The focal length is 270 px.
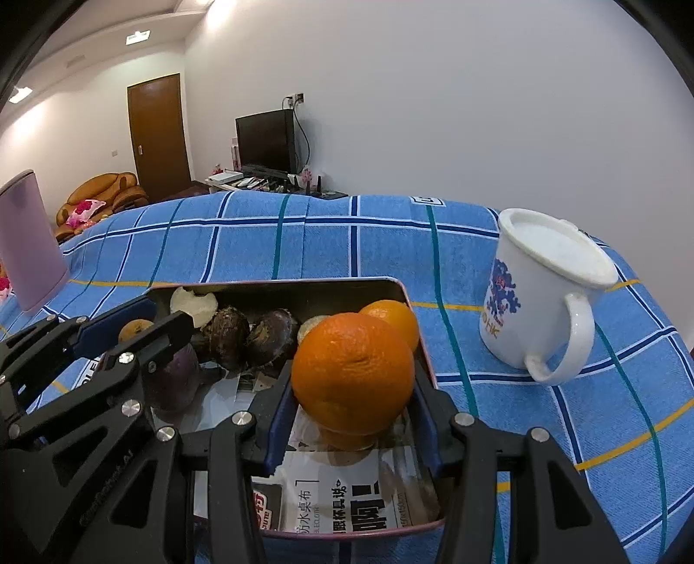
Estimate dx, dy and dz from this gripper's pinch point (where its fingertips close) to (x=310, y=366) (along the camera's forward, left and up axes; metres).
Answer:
(-0.040, 0.015, 0.013)

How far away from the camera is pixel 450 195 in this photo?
42.18 inches

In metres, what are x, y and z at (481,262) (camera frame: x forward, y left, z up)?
(0.236, -0.128, 0.036)

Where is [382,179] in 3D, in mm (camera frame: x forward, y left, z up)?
(1289, -168, 623)

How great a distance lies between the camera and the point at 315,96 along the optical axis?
1276 millimetres

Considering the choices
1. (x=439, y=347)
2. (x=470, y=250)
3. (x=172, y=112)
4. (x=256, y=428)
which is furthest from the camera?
(x=172, y=112)

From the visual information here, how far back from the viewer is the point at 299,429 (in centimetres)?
14.0

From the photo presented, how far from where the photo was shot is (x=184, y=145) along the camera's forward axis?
313.4cm

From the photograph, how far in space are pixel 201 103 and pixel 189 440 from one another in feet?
12.818

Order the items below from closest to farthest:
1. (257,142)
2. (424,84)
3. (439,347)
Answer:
(439,347) < (424,84) < (257,142)

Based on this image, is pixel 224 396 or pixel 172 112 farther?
pixel 172 112

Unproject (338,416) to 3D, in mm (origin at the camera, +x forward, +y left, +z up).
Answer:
(85, 4, -40)

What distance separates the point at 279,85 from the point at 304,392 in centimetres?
211.3

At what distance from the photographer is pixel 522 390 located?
6.11 inches

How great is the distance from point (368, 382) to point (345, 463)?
7.4 cm

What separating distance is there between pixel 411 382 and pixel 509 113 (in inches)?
43.87

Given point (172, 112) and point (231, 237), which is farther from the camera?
point (172, 112)

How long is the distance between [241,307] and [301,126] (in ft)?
5.734

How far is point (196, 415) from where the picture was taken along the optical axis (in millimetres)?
140

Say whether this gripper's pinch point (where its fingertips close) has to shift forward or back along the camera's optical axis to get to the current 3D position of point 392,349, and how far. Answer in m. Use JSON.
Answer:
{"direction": "back", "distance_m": 0.041}

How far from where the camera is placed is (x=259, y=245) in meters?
0.257

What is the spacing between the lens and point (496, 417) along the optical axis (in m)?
0.139

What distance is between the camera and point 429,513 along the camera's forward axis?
0.304 feet

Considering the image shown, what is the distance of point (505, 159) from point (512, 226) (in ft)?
3.196

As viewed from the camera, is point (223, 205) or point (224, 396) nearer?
point (224, 396)

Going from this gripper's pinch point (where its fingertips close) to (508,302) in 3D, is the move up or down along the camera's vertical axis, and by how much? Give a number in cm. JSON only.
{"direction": "up", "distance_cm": 3.4}

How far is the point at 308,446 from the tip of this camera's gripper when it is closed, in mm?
52
